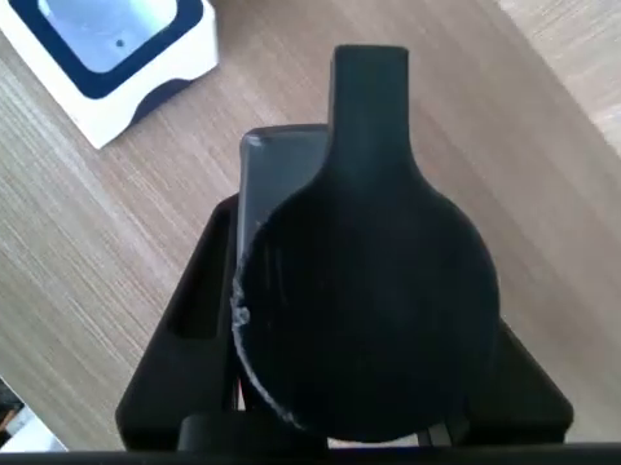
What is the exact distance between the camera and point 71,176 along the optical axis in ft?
0.89

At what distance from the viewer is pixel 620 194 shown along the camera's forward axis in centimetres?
36.8

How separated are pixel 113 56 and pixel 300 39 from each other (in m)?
0.14

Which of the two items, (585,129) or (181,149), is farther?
(585,129)

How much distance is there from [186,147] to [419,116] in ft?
0.58

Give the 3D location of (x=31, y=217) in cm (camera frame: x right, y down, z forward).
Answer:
(-18.5, -1.0, 26.3)

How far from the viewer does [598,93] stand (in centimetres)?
33.2

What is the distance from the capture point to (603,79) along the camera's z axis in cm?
32.2

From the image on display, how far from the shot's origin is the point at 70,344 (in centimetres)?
26.5

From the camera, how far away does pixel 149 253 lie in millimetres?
279

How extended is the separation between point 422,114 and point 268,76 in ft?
0.40

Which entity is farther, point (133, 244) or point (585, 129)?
point (585, 129)

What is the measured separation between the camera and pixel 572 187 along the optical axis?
35.9cm

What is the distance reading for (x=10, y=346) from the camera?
0.26m

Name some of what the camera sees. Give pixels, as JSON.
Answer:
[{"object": "box", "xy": [272, 175]}]

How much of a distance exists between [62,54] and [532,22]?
0.33 metres

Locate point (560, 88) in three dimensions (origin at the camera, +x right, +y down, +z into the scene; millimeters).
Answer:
(196, -114, 351)

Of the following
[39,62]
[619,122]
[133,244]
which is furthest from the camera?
[619,122]
